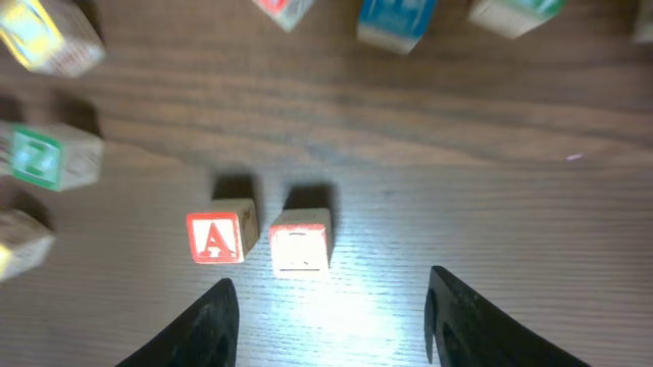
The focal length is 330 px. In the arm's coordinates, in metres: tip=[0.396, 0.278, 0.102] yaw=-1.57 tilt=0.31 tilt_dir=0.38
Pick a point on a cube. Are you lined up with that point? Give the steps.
Cube: at (222, 228)
Going straight down, the gripper lands at: (345, 215)
Error right in the image: about -0.064 m
Error up in the image: about -0.003 m
Image right, in the arm's axes = (cos(yaw), sin(yaw)) = (cos(-1.57), sin(-1.57)) = (0.001, -1.000)
Image up, in the arm's axes = (-sin(yaw), cos(yaw)) = (1.000, 0.001)
Move = error right * image right + error up * image up = -0.064 * (0.001, -1.000) + (-0.003) * (1.000, 0.001) = (-0.003, 0.064) m
New position = tip + move = (0.396, 0.278) + (-0.003, 0.064) = (0.393, 0.342) m
Length of the move = sqrt((-0.003)^2 + 0.064^2) = 0.064 m
Lined up (within 0.02 m)? 0.064 >= 0.02, so no
